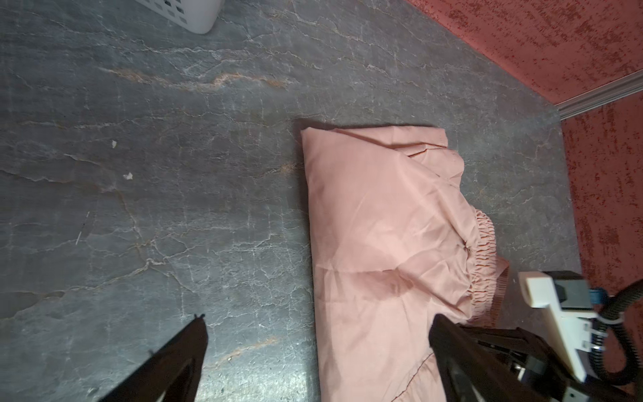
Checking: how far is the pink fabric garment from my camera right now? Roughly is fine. around 25 centimeters
